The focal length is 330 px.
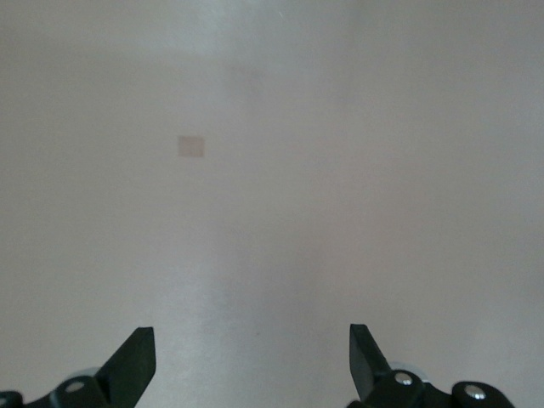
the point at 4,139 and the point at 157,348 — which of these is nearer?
the point at 4,139

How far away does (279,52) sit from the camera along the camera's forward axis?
36.9 centimetres

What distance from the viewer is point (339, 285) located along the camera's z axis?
42.1 centimetres

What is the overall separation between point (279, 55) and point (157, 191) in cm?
20.8

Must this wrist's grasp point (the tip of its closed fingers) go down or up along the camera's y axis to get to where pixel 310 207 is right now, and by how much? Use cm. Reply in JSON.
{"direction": "up", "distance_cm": 6.2}

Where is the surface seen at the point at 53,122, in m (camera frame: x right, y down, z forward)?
(-0.244, -0.093, 0.359)

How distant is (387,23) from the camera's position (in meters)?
0.374

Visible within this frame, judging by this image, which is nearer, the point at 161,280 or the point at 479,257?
the point at 161,280

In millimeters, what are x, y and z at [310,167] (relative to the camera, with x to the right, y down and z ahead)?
(43, -48, 394)

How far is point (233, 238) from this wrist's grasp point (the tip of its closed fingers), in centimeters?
24.0

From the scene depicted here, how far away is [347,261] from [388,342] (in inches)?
5.19

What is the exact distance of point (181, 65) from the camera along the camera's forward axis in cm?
36.2

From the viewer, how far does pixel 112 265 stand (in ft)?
1.283

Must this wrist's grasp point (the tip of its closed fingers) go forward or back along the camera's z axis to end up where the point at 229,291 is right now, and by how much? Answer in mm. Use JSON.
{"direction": "forward", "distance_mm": 245}

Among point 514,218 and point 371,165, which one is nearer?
point 371,165

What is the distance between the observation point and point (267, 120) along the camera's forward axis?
1.249 ft

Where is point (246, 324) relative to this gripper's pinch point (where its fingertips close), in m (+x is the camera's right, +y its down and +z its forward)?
(-0.026, 0.086, 0.254)

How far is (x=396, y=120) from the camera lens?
394 millimetres

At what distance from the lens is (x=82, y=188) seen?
1.225 ft

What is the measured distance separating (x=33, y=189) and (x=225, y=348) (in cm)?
29.6

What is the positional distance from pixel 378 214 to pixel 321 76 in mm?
179

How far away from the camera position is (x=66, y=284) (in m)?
0.390

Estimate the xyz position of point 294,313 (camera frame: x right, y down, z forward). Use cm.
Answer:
(2.5, 13.5, 42.2)

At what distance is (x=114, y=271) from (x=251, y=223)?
0.174 metres

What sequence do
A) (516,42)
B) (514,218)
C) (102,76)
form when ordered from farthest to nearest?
(514,218) → (516,42) → (102,76)

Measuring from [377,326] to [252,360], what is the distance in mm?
171

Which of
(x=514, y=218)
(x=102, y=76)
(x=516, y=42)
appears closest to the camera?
(x=102, y=76)
